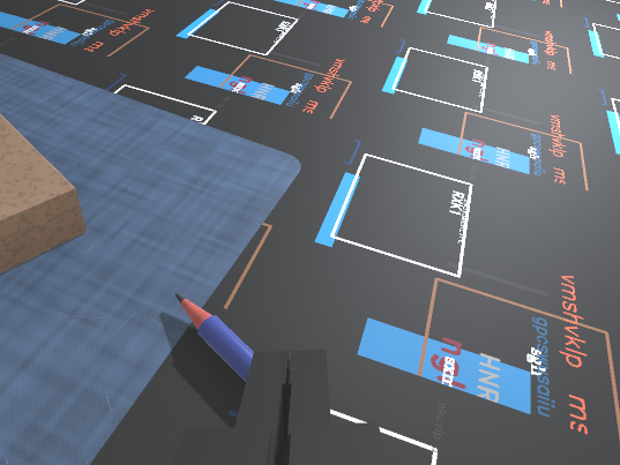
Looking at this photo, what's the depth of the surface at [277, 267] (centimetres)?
23.2 cm
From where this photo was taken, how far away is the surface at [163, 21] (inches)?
15.5 in
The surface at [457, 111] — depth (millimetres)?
351 mm
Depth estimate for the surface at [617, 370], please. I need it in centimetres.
21.5 cm
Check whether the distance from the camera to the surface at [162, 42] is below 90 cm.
yes
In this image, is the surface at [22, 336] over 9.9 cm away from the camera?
yes
